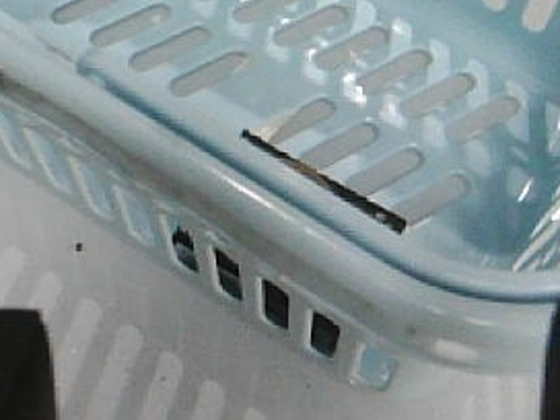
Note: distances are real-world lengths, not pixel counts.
The distance from the point at <554, 276> to the point at <324, 307> is 49 mm.
Of the pair the point at <554, 276> and the point at <540, 134>, the one farther out is the point at <540, 134>.
Measured from the camera, the point at <332, 211> is 213 mm away.
